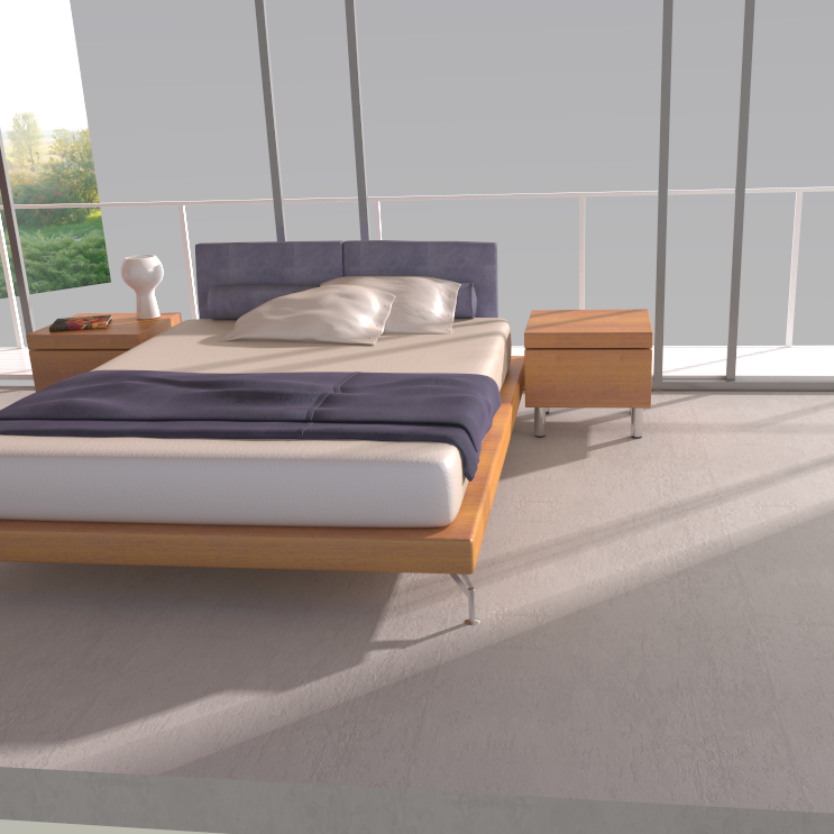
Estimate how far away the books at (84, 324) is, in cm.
543.8
